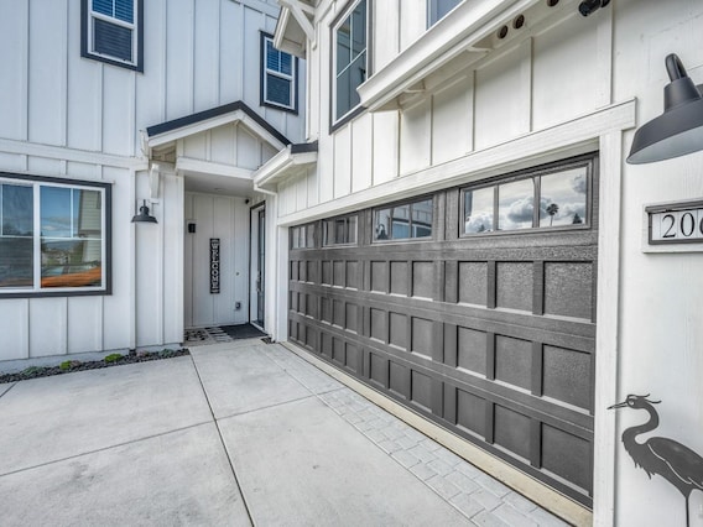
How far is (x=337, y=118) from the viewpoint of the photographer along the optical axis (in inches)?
173

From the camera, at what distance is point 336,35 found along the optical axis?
14.8 feet

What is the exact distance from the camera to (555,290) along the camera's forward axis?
2.17 m

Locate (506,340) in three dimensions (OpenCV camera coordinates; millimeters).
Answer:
(1158, 578, 2427)

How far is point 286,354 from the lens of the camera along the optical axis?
5.32m

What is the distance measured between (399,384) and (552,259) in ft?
6.51

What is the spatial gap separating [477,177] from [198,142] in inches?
188

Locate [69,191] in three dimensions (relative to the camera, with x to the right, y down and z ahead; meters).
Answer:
(-4.23, -1.09, 4.80)

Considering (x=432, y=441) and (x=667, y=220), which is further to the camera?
(x=432, y=441)

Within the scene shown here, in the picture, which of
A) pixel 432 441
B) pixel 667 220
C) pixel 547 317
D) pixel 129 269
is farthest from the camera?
pixel 129 269

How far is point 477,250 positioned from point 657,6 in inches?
64.1

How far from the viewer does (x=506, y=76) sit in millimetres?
2322

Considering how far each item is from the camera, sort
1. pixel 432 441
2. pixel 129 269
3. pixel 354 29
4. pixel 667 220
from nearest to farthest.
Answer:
pixel 667 220
pixel 432 441
pixel 354 29
pixel 129 269

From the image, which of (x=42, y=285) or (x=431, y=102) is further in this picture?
(x=42, y=285)

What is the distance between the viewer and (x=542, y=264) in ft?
7.28

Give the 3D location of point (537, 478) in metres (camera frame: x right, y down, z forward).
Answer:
(1.28, 1.47, 2.24)

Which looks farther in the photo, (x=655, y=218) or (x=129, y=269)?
(x=129, y=269)

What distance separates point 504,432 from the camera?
2.44 meters

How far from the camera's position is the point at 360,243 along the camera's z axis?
158 inches

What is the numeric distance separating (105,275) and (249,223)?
10.6 ft

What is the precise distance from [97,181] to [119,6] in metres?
2.84

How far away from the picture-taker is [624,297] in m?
1.74

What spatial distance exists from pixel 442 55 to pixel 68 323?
235 inches
